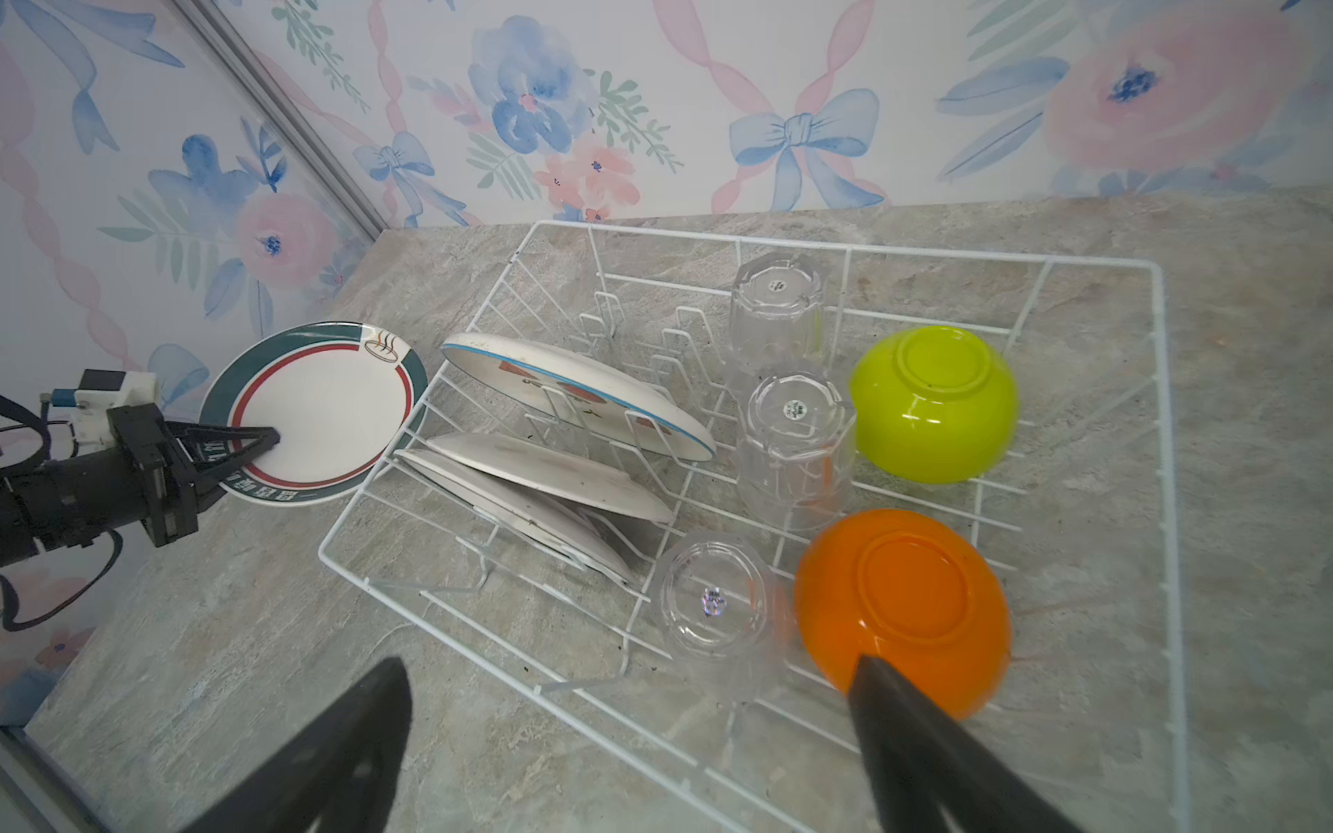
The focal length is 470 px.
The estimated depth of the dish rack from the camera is 310 millimeters.
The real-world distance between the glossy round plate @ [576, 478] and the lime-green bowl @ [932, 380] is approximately 232 millimeters.
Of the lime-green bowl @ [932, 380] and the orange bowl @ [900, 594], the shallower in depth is the orange bowl.
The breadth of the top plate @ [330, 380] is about 181 millimeters.
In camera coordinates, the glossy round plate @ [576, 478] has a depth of 267 millimeters.
